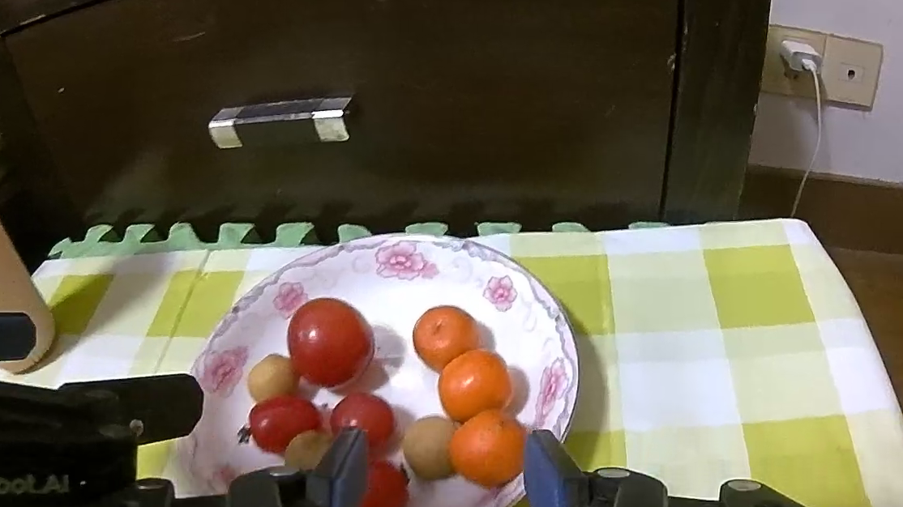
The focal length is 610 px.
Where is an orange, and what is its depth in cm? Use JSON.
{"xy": [485, 451], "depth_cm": 22.7}
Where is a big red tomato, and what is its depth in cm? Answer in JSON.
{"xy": [332, 346], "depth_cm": 27.1}
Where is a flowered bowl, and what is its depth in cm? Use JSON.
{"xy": [395, 276], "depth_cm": 33.1}
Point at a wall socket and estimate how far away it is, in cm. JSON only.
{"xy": [850, 64], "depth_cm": 59.3}
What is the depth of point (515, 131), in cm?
33.4
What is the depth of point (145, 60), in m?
0.334
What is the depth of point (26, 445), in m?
0.093
